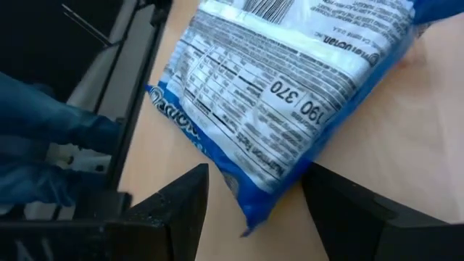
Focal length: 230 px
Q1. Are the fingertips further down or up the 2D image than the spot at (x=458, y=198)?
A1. up

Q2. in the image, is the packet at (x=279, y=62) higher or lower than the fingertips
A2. higher

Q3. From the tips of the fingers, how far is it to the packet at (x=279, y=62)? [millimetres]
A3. approx 50 mm

